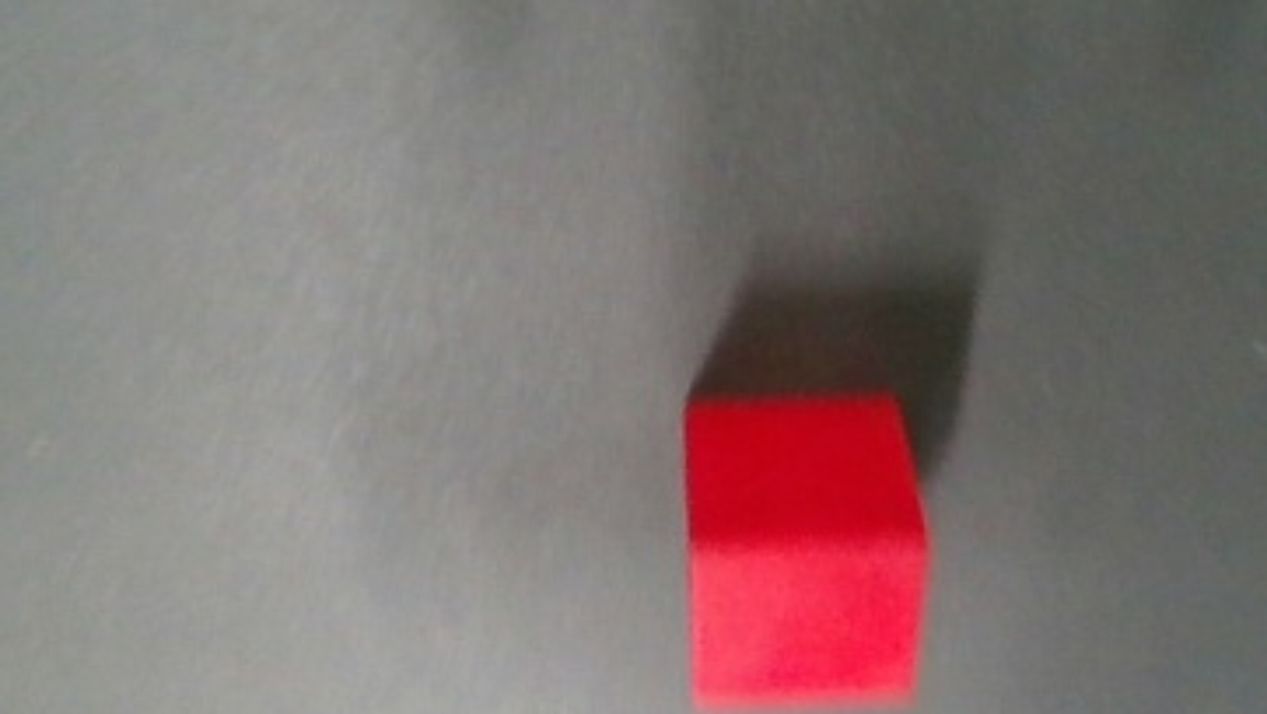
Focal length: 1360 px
1. For a two-finger grasp, how wide is the red cube at pixel 806,519?
3.2 centimetres
2. Depth estimate for the red cube at pixel 806,519, please.
19.2 centimetres
3. Compute the real length of the red cube at pixel 806,519.
4.7 centimetres
